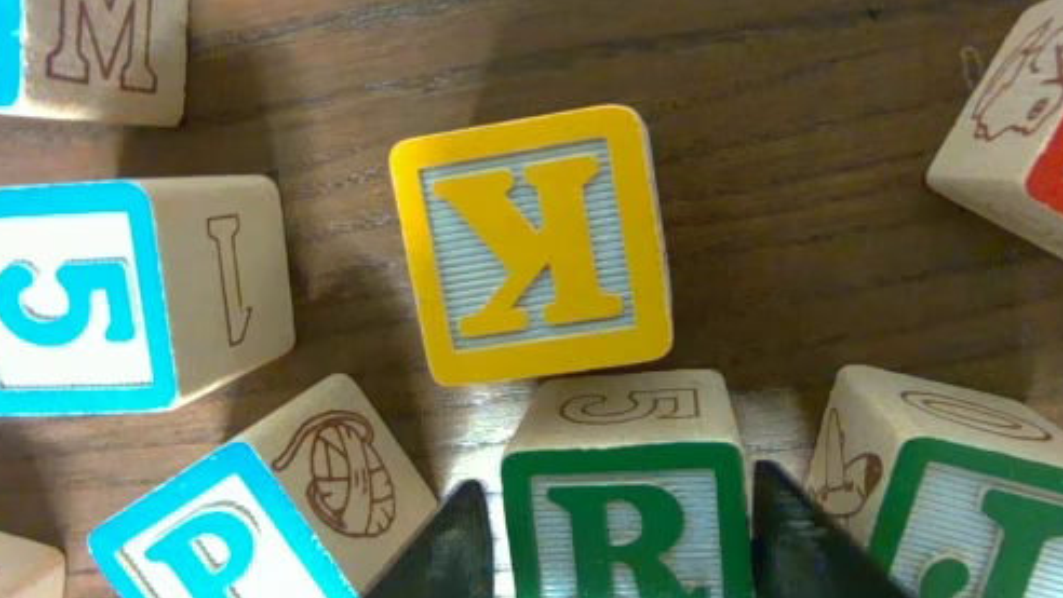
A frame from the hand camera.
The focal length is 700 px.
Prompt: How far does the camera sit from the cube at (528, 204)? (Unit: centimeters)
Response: Roughly 8.2 centimeters.

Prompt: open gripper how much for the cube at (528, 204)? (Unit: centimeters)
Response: Looks like 3.0 centimeters.

